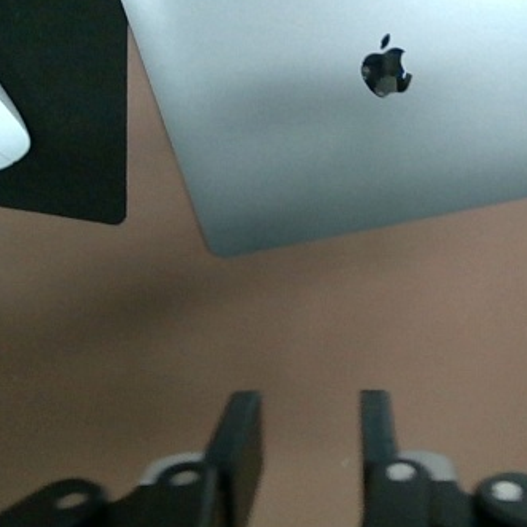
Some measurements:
For the fingers to point straight at the silver-grey laptop at (384, 51), how much horizontal and vertical travel is needed? (Unit: centimetres) Just the number. Positive means right and down. -> (3.2, -13.1)
what depth is the silver-grey laptop at (384, 51) at
(Unit: centimetres) Just the number. -> 38.7
